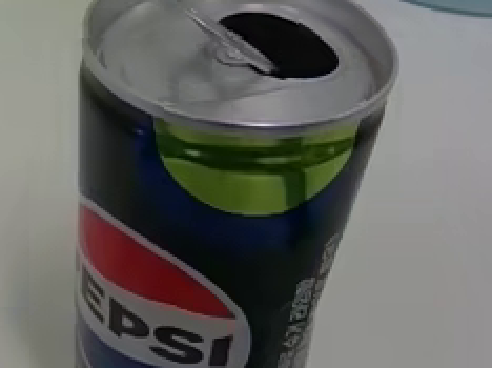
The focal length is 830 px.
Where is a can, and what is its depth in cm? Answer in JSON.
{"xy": [223, 156], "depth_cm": 12.0}
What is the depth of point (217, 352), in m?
0.147
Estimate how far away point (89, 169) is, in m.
0.140
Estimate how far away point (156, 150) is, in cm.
12.4
